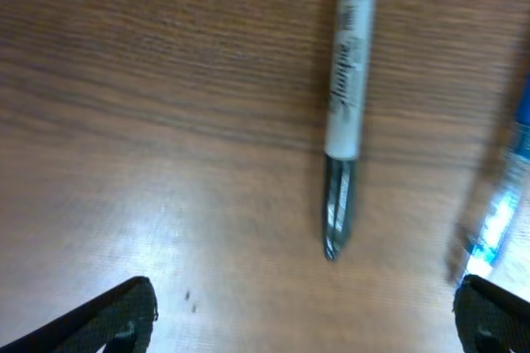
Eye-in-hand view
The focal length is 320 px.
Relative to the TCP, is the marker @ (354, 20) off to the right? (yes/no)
Yes.

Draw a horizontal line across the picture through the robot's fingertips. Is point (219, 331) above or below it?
Below.

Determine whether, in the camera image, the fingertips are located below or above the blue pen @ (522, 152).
Below.

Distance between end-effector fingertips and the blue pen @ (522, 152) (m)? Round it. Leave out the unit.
0.10

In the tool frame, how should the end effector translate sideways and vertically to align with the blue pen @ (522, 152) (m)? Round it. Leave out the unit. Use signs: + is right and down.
(0.08, -0.03)

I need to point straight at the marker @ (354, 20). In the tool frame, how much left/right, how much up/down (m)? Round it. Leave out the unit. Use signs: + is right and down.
(0.02, -0.07)

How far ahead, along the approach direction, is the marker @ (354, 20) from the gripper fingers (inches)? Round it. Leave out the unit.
2

